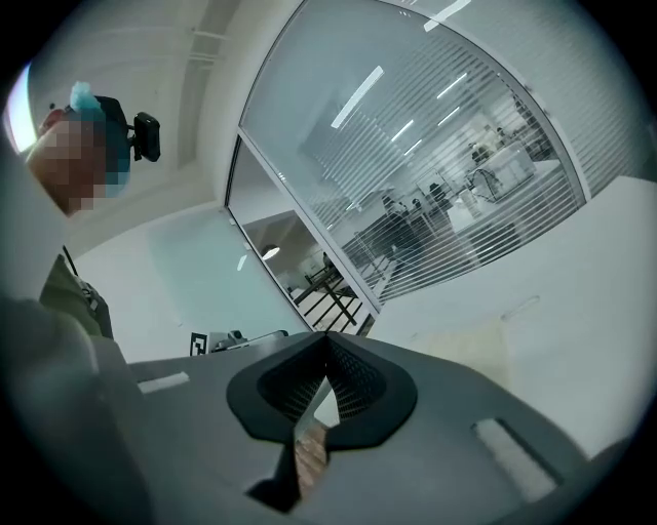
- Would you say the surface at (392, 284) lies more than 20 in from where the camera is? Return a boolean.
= true
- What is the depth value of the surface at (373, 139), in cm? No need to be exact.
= 55
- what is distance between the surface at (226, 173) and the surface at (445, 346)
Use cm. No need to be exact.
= 199
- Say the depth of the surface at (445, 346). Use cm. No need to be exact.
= 32
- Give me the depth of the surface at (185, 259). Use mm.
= 1210
